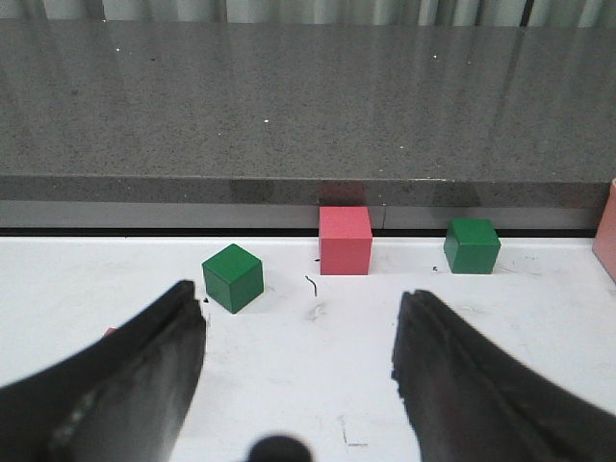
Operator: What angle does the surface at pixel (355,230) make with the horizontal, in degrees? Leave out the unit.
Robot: 1
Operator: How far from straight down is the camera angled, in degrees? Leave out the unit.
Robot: 50
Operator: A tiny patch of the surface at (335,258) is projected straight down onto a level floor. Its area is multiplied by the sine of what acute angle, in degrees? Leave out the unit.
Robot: 2
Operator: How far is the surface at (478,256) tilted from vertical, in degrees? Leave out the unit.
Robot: 1
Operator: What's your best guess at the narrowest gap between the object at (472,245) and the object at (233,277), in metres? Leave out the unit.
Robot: 0.224
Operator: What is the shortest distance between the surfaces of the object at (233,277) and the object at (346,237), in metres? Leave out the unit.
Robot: 0.070
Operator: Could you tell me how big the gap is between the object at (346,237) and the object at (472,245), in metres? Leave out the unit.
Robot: 0.097
